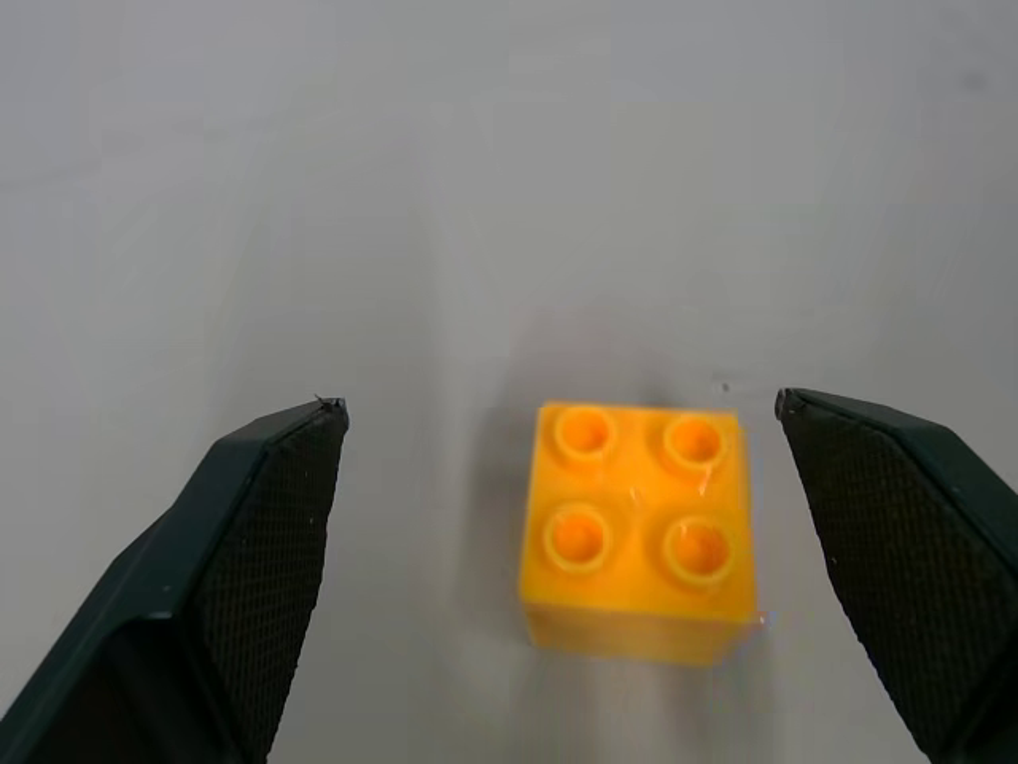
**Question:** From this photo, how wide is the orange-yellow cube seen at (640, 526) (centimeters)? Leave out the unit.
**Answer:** 3.5

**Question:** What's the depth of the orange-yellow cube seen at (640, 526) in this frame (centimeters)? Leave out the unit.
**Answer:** 9.7

